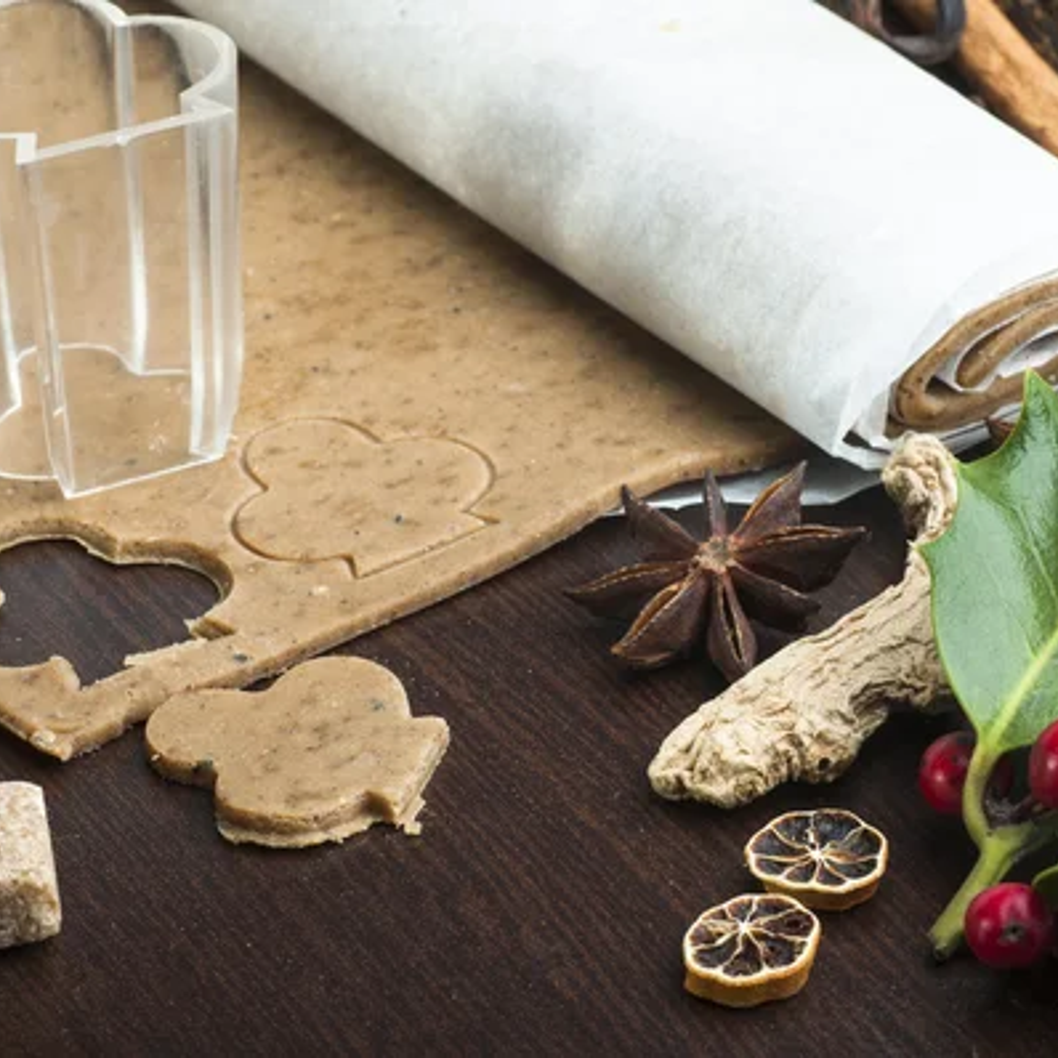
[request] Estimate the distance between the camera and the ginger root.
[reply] 0.438 m.
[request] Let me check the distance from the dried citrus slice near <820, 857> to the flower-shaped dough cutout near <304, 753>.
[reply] 0.060 m.
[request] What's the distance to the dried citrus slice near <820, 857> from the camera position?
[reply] 0.420 m.
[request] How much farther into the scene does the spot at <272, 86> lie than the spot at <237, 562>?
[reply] 0.111 m.
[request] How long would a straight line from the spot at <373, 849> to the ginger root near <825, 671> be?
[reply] 0.056 m.
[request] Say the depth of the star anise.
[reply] 0.455 m.
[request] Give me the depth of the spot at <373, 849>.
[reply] 0.424 m.
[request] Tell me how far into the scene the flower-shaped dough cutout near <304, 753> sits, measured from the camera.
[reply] 0.431 m.
